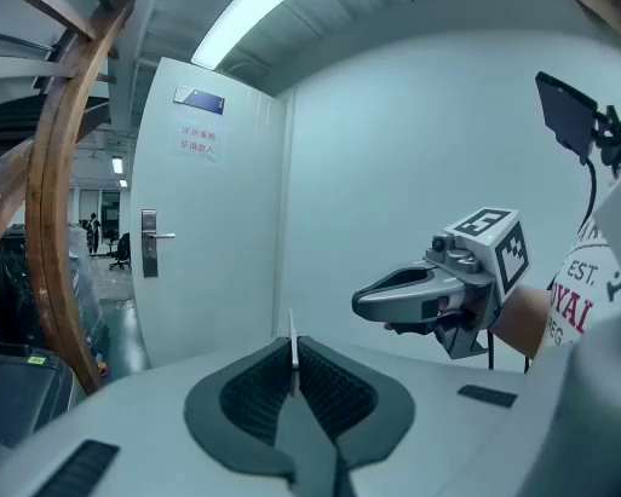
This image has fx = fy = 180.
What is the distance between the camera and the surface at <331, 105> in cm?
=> 98.7 centimeters
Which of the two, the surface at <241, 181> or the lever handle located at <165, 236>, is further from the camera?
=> the surface at <241, 181>
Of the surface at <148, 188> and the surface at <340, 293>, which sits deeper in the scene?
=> the surface at <340, 293>
